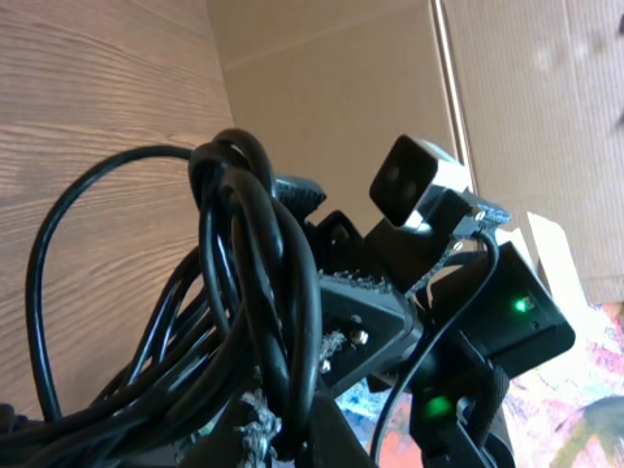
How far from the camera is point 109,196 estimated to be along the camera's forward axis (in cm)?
51.3

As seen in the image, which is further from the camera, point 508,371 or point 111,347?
point 111,347

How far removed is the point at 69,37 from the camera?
0.493 m

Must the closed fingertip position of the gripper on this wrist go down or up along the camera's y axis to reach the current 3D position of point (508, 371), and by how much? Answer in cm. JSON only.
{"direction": "down", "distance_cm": 5.4}

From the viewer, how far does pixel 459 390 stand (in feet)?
0.892

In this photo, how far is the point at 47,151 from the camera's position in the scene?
437 millimetres

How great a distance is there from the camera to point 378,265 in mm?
224

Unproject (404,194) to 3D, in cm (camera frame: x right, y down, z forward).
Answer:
(4.7, -2.0, 21.7)

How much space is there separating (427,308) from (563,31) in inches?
26.31

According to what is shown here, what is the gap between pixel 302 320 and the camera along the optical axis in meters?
0.088

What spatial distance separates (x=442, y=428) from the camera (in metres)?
0.266

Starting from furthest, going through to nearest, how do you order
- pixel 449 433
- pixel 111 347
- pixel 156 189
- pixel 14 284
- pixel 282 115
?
pixel 282 115 → pixel 156 189 → pixel 111 347 → pixel 14 284 → pixel 449 433

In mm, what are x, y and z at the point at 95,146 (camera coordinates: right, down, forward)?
(-265, -107, 503)

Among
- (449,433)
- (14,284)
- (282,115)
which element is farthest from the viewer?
(282,115)

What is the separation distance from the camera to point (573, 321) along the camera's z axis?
78.4 cm

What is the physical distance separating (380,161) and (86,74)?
0.521 metres

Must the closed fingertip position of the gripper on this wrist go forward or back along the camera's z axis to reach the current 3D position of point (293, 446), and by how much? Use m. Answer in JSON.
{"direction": "back", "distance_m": 0.018}

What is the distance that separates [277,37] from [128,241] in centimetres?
53.1

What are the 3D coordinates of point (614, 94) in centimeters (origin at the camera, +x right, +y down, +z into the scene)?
(48.8, -22.6, 70.2)

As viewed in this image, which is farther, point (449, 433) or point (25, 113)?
point (25, 113)

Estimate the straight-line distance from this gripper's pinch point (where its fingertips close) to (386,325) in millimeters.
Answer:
93

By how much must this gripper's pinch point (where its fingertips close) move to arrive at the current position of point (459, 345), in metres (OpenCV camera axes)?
(0.099, 0.037, 0.176)

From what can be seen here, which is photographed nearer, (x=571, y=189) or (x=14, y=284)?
(x=14, y=284)

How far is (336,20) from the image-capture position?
31.49 inches

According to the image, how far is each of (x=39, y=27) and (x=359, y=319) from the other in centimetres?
50.1

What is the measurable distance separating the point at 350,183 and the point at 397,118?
5.92 inches

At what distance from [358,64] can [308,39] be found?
111mm
